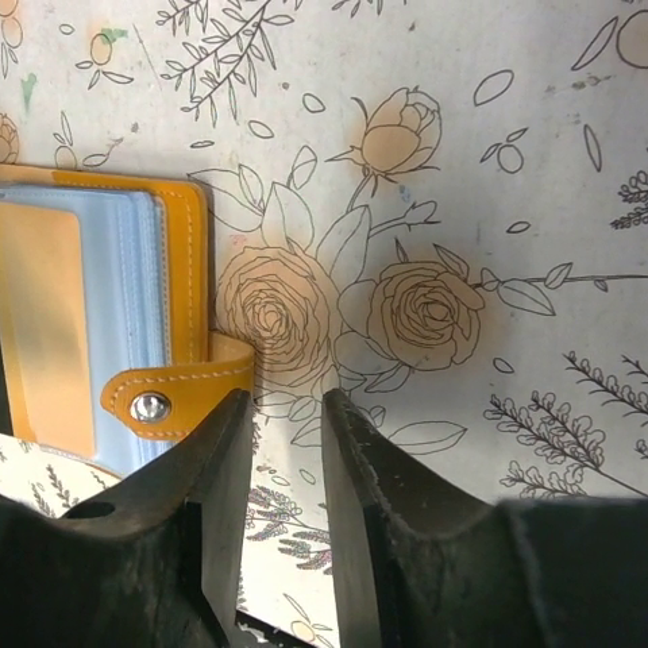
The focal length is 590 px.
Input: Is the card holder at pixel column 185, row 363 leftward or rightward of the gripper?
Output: left
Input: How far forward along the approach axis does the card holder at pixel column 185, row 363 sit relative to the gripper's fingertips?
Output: about 17 mm
